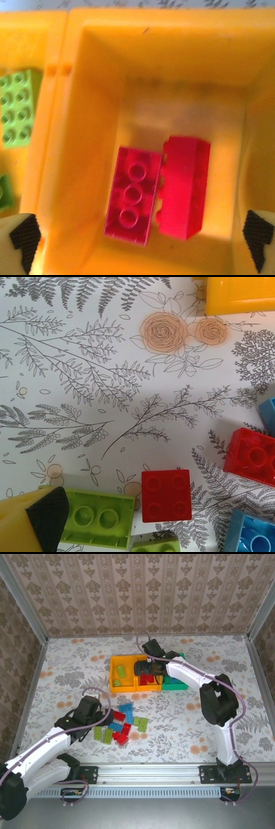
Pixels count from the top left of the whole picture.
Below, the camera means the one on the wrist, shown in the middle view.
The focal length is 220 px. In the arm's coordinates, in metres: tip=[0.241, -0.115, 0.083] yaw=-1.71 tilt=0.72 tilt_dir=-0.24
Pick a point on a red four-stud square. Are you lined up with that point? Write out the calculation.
Red four-stud square: at (166, 494)
Going straight down, the gripper lands at: (168, 489)
Error right in the image ≈ 0.000 m
Error up in the image ≈ -0.004 m
Image right, in the arm's axes = (cos(yaw), sin(yaw)) = (cos(-1.71), sin(-1.71)) = (-0.139, -0.990)
Image up, in the arm's axes = (-sin(yaw), cos(yaw)) = (0.990, -0.139)
Move = error right · image right + error up · image up = 0.000 · (-0.139, -0.990) + (-0.004) · (0.990, -0.139) = (-0.004, 0.001) m
Goal = tip + move = (0.241, -0.115) + (-0.004, 0.001) = (0.237, -0.114) m
Distance to move = √((-0.004)² + 0.001²) = 0.004 m
Lined up (within 0.02 m)? 0.004 < 0.02, so yes
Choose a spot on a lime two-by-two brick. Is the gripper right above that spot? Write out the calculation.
Lime two-by-two brick: at (97, 525)
Going straight down, the gripper lands at: (168, 489)
Error right in the image ≈ -0.045 m
Error up in the image ≈ -0.023 m
Image right, in the arm's axes = (cos(yaw), sin(yaw)) = (cos(-1.71), sin(-1.71)) = (-0.139, -0.990)
Image up, in the arm's axes = (-sin(yaw), cos(yaw)) = (0.990, -0.139)
Move = error right · image right + error up · image up = -0.045 · (-0.139, -0.990) + (-0.023) · (0.990, -0.139) = (-0.017, 0.048) m
Goal = tip + move = (0.241, -0.115) + (-0.017, 0.048) = (0.224, -0.067) m
Distance to move = √((-0.017)² + 0.048²) = 0.051 m
Lined up (within 0.02 m)? 0.051 ≥ 0.02, so no
